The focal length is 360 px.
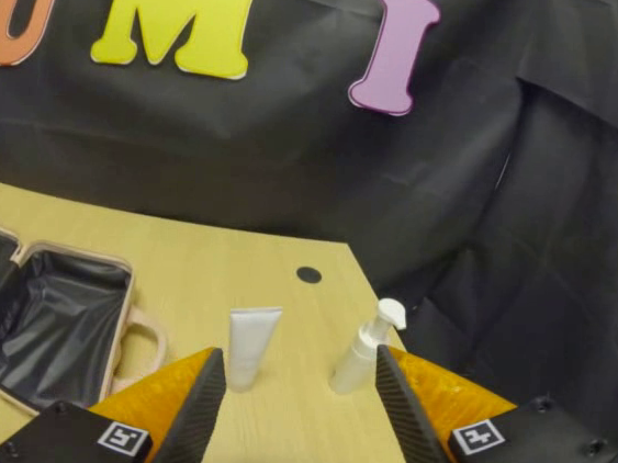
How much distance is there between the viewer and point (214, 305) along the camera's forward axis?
1.958ft

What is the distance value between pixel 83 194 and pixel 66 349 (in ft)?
1.567

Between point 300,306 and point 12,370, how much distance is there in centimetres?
50.8

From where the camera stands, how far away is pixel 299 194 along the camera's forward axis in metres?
0.833

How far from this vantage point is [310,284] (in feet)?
2.411

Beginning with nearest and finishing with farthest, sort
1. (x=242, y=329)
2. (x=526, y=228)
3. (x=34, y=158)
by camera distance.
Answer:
(x=242, y=329)
(x=34, y=158)
(x=526, y=228)

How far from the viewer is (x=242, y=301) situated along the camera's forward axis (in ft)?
2.064

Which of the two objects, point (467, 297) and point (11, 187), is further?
point (467, 297)

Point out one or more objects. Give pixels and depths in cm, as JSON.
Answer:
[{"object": "tube", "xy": [249, 343], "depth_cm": 38.8}]

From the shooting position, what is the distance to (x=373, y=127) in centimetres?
77.9

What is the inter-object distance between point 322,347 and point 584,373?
726 mm

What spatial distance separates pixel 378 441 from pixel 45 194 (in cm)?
88.4

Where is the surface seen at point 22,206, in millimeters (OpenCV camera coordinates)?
(-649, -61, 627)

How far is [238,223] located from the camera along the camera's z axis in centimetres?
84.3

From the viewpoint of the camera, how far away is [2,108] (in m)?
0.530

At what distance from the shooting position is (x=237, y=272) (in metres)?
0.698

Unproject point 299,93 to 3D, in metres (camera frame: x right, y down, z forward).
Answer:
(-0.018, -0.320, 0.690)

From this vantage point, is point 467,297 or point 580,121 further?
point 467,297
